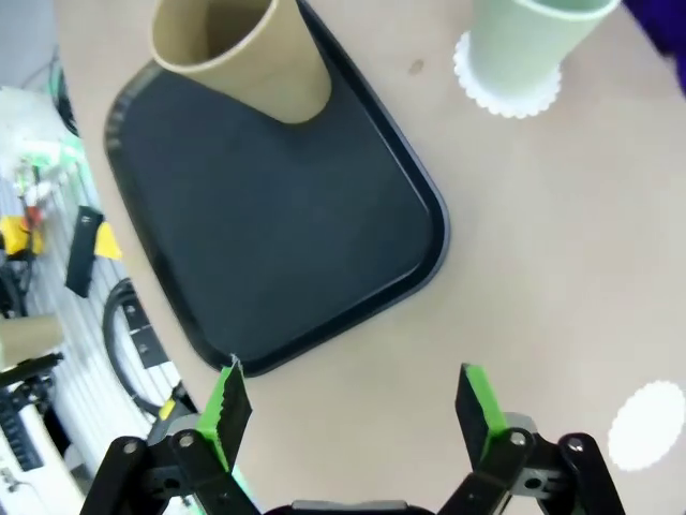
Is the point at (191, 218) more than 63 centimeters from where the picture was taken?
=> No.
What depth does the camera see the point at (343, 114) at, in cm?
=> 31.3 centimeters.
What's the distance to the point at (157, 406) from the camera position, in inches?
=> 21.6 inches.
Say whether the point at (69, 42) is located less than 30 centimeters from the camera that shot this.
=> No.
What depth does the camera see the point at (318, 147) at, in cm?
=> 32.0 centimeters.
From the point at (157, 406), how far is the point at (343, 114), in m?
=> 0.521 meters.
